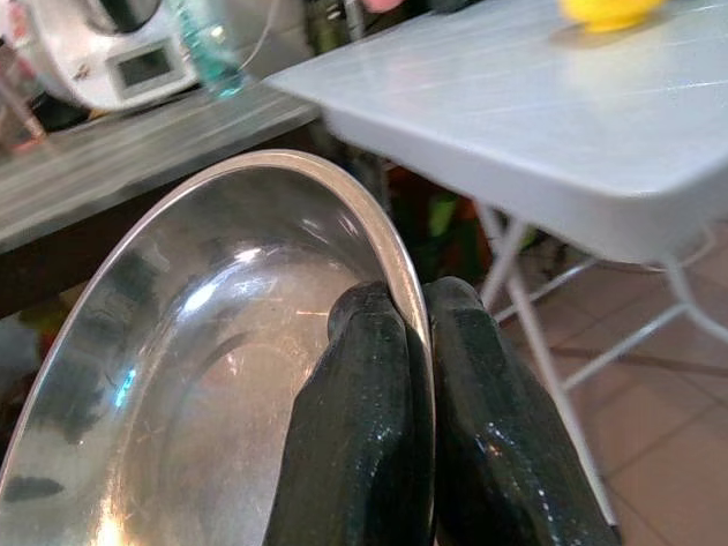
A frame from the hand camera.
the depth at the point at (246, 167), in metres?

0.138 m

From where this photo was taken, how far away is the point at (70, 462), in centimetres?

17.3 cm

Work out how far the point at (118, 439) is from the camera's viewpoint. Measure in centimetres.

18.0 cm

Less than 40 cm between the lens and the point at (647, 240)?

Yes

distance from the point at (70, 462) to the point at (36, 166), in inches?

29.5 in

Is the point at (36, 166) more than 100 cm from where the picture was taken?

No

